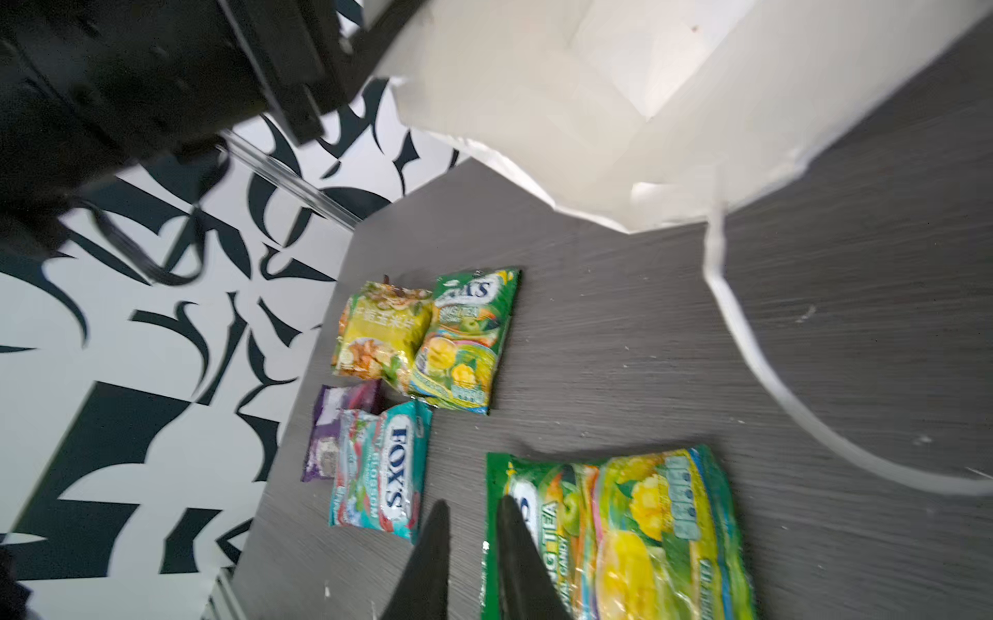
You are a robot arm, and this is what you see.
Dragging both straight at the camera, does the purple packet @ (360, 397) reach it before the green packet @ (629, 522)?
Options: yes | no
no
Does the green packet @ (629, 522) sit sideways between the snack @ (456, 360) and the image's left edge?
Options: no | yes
no
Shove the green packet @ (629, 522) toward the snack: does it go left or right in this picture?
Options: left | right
left
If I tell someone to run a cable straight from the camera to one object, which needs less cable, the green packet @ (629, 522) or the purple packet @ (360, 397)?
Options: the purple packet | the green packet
the green packet
